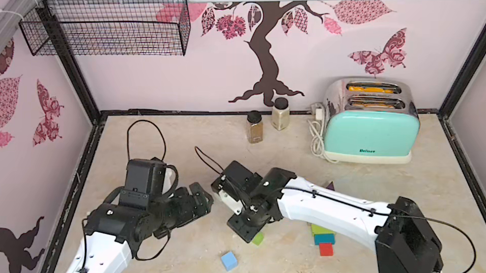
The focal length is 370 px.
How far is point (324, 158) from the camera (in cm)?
109.1
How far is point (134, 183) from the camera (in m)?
0.60
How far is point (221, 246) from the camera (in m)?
0.94
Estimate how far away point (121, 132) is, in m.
1.21
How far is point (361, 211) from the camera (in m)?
0.55
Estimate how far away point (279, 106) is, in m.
1.13
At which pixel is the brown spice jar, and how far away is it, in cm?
(256, 132), 112.7 cm
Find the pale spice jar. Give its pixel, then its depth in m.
(281, 111), 1.134 m
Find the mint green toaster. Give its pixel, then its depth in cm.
(375, 120), 100.2 cm
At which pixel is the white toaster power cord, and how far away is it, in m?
(317, 130), 1.078 m
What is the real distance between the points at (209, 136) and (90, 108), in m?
0.40
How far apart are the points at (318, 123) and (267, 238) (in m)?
0.37
